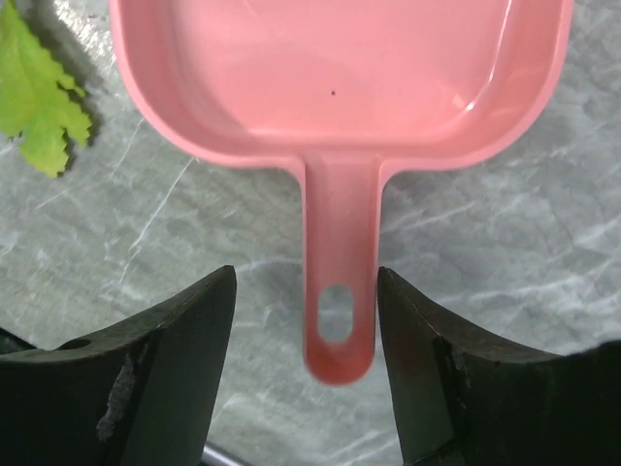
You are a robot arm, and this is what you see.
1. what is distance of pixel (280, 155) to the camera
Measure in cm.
13.1
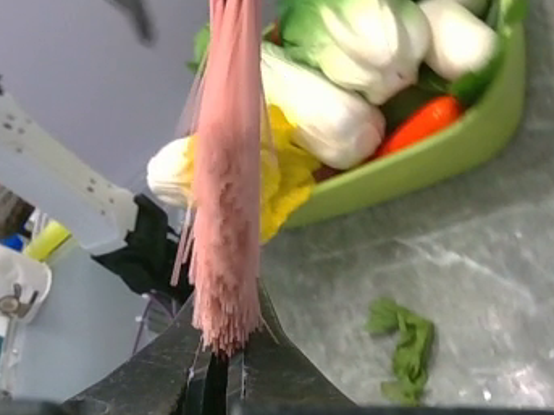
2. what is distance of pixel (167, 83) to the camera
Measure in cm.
90.6
